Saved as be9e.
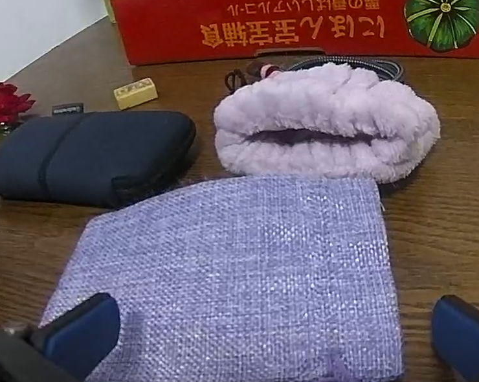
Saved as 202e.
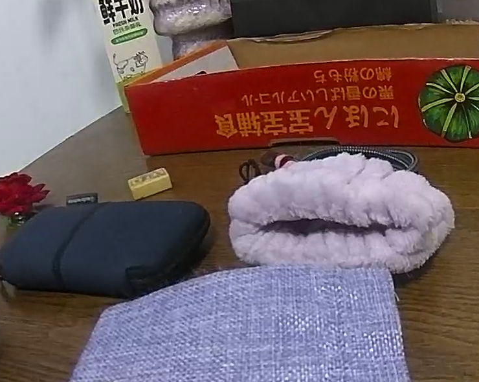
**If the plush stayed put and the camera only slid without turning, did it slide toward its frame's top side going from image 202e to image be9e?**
no

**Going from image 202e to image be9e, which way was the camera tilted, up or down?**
down

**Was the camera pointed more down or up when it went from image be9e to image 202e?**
up

